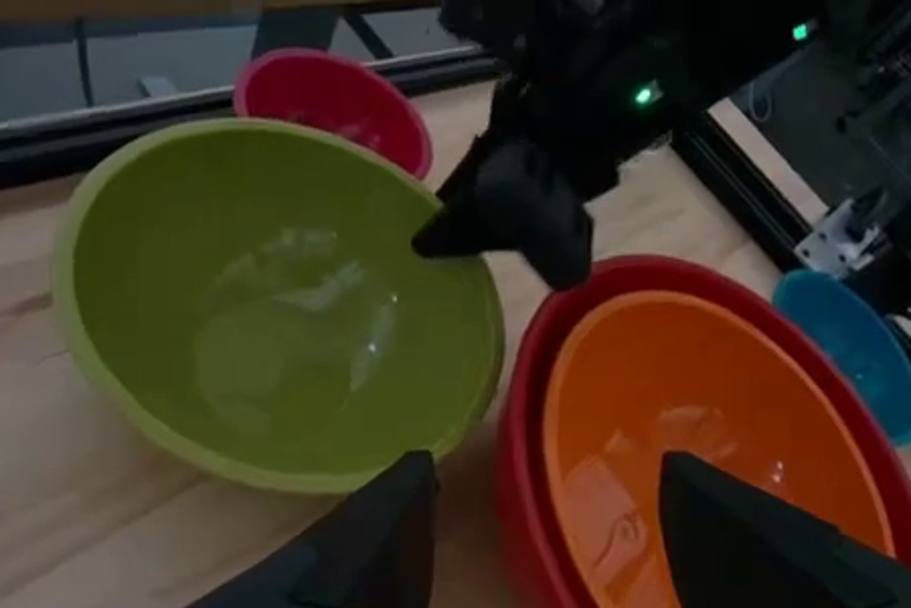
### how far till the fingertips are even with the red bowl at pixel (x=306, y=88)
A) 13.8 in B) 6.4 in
A) 13.8 in

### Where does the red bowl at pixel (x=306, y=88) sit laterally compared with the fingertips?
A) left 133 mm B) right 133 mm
A) left 133 mm

